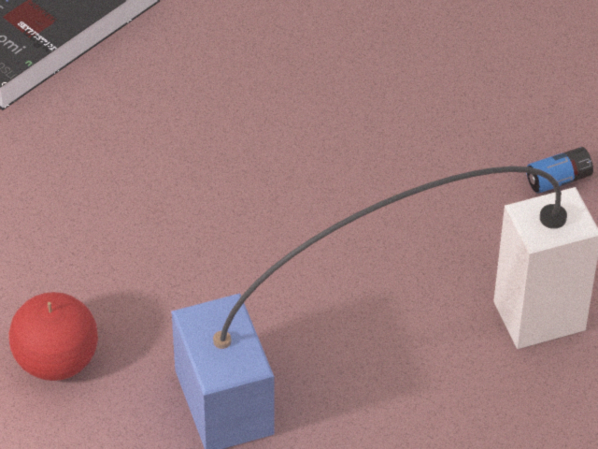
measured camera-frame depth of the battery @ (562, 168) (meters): 1.94
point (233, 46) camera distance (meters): 2.06
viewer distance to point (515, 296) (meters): 1.81
